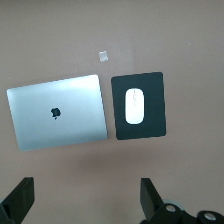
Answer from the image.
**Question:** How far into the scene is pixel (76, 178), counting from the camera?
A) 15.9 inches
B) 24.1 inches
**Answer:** B

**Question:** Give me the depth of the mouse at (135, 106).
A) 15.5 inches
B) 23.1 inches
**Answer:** B

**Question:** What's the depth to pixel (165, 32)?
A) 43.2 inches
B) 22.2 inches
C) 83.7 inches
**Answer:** B

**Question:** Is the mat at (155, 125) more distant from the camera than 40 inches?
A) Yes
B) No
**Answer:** B

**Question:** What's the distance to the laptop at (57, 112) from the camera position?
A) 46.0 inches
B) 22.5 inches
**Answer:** B

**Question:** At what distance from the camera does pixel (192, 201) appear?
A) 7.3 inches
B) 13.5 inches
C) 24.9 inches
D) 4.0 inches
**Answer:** C

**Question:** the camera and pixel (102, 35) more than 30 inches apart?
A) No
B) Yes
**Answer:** A

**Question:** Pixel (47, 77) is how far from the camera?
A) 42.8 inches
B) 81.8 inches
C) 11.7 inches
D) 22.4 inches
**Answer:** D

